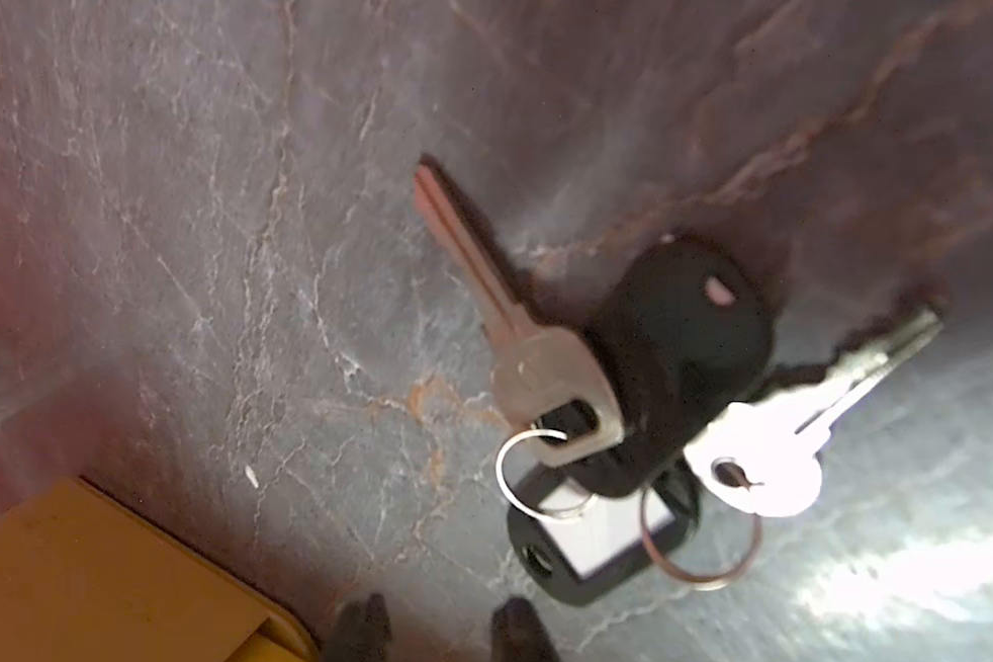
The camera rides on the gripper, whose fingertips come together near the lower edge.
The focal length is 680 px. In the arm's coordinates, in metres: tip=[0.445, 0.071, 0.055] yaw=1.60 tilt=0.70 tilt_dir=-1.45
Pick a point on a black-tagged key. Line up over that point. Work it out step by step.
Black-tagged key: at (679, 332)
Going straight down, the gripper lands at: (565, 481)
Gap right in the image ≈ 0.013 m
Gap up in the image ≈ 0.035 m
Image right, in the arm's axes = (cos(yaw), sin(yaw)) = (cos(1.60), sin(1.60)) = (-0.029, 1.000)
Image up, in the arm's axes = (-sin(yaw), cos(yaw)) = (-1.000, -0.029)
Move = gap right * image right + gap up * image up = 0.013 * (-0.029, 1.000) + 0.035 * (-1.000, -0.029) = (-0.035, 0.012) m
Goal = tip + move = (0.445, 0.071) + (-0.035, 0.012) = (0.410, 0.083) m
Length of the move = sqrt((-0.035)^2 + 0.012^2) = 0.037 m
Already lined up (within 0.02 m)? 0.037 >= 0.02, so no
